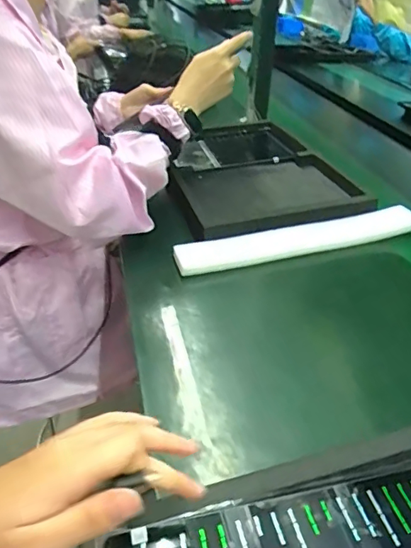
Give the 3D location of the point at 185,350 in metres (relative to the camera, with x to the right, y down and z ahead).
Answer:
(-0.021, 0.084, 0.539)

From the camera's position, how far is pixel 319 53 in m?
1.968

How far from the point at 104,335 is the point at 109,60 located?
129.9 centimetres

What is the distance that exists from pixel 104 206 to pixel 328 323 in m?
0.339

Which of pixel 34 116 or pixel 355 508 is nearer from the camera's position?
pixel 355 508

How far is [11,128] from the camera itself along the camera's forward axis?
1.933 feet

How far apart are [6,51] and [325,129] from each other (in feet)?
3.672

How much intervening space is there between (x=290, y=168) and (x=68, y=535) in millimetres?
737

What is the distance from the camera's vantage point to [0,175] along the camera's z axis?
0.648 metres

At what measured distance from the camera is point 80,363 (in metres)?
0.863

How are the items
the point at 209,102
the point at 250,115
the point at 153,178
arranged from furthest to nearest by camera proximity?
the point at 250,115, the point at 209,102, the point at 153,178

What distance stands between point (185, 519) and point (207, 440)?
100 mm

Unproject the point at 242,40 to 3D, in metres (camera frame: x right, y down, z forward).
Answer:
(0.055, -0.355, 0.700)

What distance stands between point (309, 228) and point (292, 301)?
0.431 feet

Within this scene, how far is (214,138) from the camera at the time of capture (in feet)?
3.329

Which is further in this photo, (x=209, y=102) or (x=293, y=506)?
(x=209, y=102)

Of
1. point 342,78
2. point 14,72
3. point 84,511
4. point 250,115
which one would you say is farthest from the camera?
point 342,78

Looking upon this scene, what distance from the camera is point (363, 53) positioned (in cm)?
198.8

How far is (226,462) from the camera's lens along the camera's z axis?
0.429 m

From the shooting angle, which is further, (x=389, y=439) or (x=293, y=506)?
(x=389, y=439)

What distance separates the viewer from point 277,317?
2.059 feet

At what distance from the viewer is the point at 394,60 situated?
6.681 ft

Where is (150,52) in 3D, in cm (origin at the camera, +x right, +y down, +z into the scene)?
(-14.1, -56.5, 118.3)
